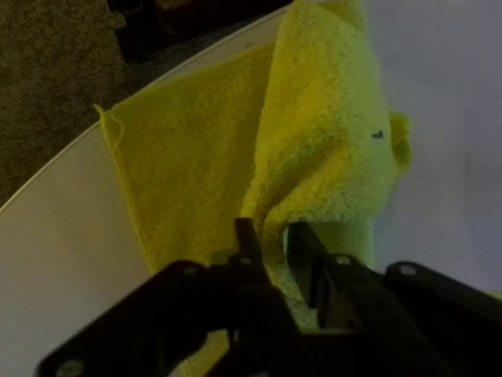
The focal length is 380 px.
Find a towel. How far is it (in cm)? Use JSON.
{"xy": [308, 153], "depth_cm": 15.9}
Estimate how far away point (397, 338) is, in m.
0.08
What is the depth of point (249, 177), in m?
0.23
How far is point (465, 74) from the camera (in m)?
0.20
